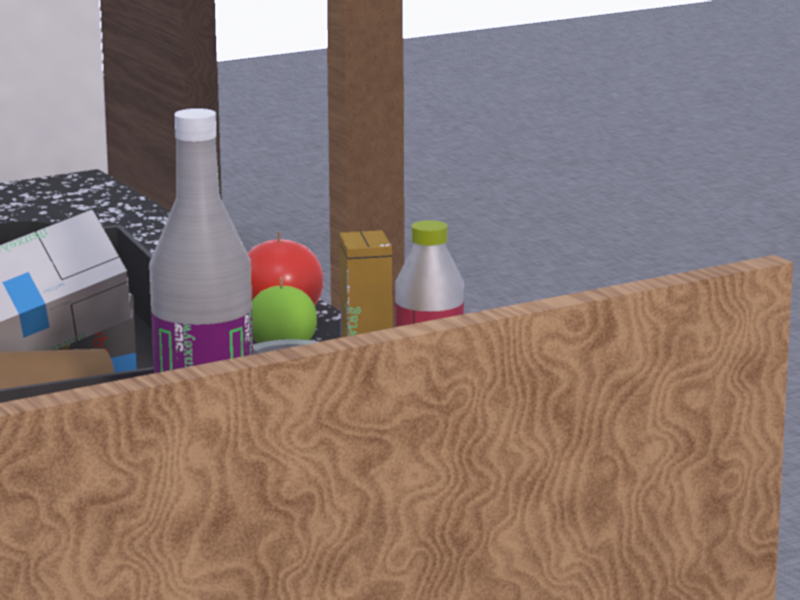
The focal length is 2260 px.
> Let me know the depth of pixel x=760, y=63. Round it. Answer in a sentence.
By my estimate, pixel x=760, y=63 is 6.9 metres from the camera.
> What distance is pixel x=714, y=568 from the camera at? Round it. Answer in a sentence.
The photo places pixel x=714, y=568 at a depth of 1.6 metres.
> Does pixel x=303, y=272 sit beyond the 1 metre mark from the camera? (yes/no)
Yes.
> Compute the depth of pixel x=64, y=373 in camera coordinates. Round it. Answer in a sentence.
The range from the camera to pixel x=64, y=373 is 1.8 metres.
